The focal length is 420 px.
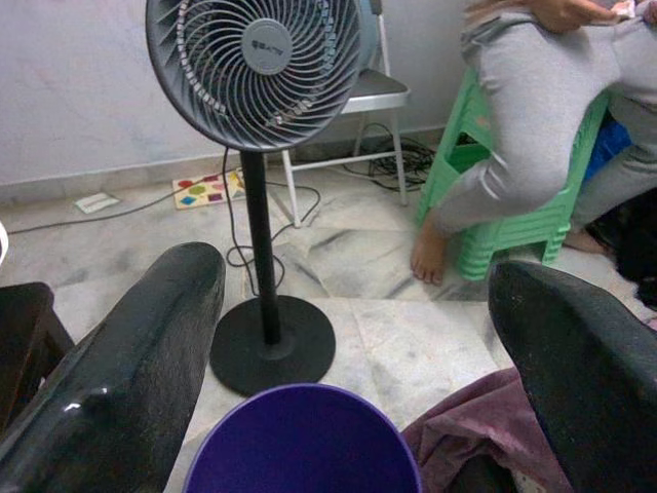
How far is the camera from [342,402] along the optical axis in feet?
1.878

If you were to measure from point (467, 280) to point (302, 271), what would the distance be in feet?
1.497

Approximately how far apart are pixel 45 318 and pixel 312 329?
570mm

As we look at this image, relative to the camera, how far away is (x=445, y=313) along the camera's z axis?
106.0 cm

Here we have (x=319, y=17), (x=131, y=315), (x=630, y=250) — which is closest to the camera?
(x=131, y=315)

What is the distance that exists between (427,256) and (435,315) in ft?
0.544

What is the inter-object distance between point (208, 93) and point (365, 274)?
745 mm

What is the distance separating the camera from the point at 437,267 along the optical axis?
112.5 centimetres

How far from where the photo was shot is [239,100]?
52.2cm

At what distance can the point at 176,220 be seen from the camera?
1.320m

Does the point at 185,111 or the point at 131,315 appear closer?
the point at 131,315

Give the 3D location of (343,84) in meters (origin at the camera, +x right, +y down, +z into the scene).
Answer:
(0.017, -0.212, 0.547)

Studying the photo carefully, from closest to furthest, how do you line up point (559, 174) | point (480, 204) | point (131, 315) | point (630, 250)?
point (131, 315) < point (559, 174) < point (480, 204) < point (630, 250)

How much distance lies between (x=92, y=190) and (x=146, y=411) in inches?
61.45

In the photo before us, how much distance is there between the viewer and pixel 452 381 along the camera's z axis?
915mm

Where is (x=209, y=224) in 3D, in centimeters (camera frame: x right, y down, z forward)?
(-37.7, -7.0, 130.8)

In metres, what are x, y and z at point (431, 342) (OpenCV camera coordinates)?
(0.239, 0.226, 0.991)

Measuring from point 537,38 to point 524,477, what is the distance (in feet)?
2.485

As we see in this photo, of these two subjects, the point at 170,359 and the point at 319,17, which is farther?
the point at 319,17

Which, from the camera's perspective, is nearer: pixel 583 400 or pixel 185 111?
pixel 583 400

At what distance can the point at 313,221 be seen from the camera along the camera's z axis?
134.1 cm

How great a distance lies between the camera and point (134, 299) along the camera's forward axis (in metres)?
0.071

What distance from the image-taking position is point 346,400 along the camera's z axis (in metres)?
0.567
